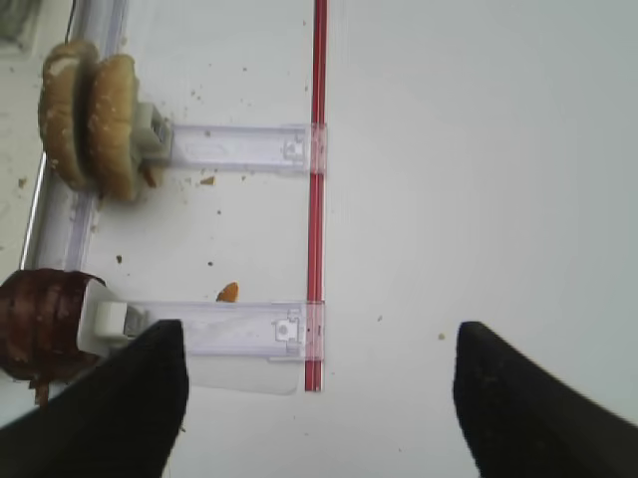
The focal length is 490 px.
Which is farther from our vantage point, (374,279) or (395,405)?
(374,279)

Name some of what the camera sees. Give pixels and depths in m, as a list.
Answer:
- patties (40, 324): 0.256 m

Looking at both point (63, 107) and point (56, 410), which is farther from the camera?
point (63, 107)

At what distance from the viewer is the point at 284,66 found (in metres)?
0.387

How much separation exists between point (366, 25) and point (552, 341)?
0.279 metres

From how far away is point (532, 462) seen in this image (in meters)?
0.080

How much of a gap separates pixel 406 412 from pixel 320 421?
54 millimetres

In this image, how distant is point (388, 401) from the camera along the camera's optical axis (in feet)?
1.020

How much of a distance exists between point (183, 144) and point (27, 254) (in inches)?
4.97

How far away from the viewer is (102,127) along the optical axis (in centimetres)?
28.0

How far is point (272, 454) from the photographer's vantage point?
11.74 inches

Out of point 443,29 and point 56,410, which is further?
point 443,29

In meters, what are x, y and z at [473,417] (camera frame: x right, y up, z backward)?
(0.033, -0.042, -0.107)

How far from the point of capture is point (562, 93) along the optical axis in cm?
38.8

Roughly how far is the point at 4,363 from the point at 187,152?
176 mm

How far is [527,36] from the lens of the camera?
1.325 ft

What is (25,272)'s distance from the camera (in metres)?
0.273

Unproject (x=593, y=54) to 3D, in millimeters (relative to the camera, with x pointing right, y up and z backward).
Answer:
(222, 139, -401)
